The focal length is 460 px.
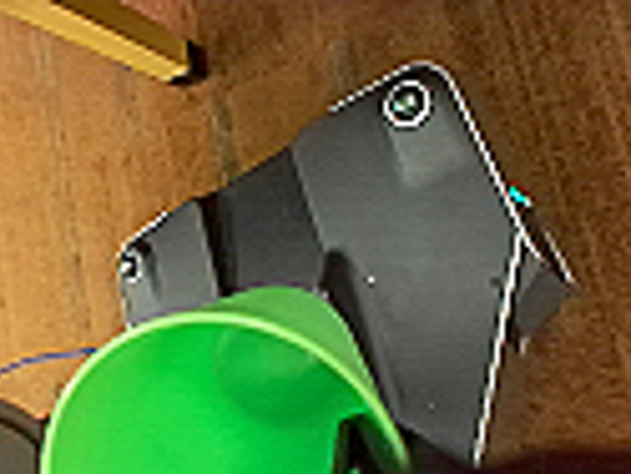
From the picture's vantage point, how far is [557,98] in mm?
724

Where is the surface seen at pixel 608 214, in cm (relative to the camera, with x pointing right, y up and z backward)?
(44.0, 3.4, -70.0)

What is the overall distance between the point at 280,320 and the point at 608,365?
750mm

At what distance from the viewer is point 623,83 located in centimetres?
68.5

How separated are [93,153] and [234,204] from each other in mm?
757

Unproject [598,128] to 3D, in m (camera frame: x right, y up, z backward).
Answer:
(0.426, 0.164, -0.701)

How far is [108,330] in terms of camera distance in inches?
50.55

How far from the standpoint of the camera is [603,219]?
27.69 inches

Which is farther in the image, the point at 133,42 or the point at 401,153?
the point at 133,42

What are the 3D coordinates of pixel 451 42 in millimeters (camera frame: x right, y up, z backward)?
(235, 338, -797)

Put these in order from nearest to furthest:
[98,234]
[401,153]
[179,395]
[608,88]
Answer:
[179,395] → [401,153] → [608,88] → [98,234]

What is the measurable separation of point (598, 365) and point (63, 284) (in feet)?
4.551

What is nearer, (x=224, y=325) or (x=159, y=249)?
(x=224, y=325)

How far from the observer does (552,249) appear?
0.521m

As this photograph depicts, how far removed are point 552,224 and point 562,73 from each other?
0.236m

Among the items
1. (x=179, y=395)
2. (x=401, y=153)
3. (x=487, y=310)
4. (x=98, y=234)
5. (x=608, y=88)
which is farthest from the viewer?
(x=98, y=234)

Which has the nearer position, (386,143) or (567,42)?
(386,143)

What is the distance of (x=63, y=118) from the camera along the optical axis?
1.342m

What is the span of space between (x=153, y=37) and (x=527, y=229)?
0.805 meters

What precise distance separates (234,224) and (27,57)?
1.180 meters

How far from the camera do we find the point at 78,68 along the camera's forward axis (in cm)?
129.6

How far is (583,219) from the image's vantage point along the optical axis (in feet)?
2.346

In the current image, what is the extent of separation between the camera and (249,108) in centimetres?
100.9
